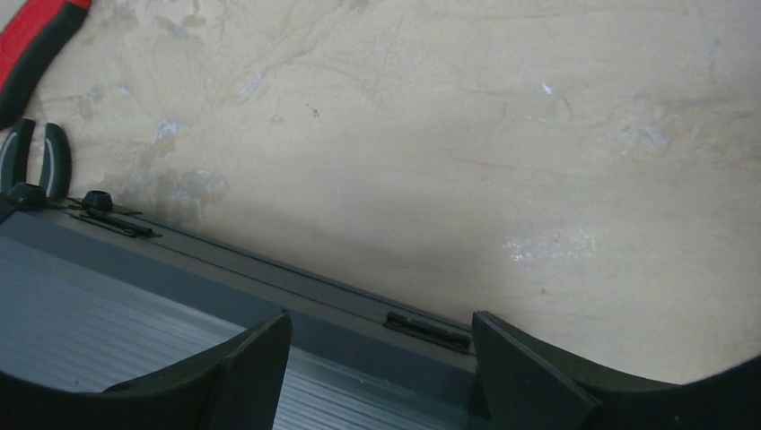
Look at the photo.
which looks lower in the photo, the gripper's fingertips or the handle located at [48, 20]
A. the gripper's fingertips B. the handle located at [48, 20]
A
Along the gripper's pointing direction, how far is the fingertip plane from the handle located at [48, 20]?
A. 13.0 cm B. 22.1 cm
B
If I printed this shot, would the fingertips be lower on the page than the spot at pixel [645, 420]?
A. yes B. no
B
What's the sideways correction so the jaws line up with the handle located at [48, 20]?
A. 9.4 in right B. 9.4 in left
B
